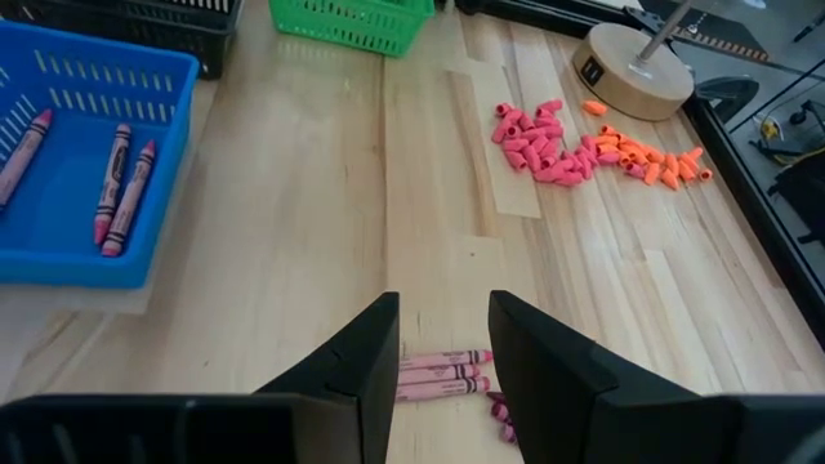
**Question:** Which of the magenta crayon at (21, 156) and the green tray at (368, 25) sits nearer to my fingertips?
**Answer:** magenta crayon

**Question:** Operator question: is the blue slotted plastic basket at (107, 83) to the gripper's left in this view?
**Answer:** yes

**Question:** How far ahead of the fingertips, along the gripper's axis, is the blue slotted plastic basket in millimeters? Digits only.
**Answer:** 190

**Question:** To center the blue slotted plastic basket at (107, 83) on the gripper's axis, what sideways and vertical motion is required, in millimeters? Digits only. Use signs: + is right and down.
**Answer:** -208, -53

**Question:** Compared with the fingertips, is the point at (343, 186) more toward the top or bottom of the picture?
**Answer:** top

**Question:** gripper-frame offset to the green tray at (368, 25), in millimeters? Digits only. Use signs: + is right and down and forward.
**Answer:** -52, -103, 340

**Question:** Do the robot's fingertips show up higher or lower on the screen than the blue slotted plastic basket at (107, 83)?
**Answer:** lower

